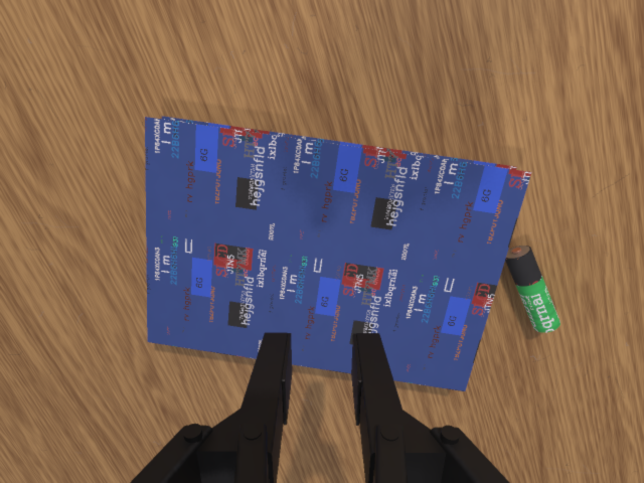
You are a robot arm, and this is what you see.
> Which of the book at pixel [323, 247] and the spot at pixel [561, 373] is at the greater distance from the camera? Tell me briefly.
The spot at pixel [561, 373].
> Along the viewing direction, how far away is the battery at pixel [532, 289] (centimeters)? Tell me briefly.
21.7 cm, roughly.
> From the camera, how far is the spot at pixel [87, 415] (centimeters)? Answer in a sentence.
Its depth is about 28.5 cm.
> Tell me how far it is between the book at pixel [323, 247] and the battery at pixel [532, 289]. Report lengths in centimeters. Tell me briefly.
11.5 cm
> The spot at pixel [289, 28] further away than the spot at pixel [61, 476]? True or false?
False
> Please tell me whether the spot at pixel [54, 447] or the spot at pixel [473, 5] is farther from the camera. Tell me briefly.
The spot at pixel [54, 447].
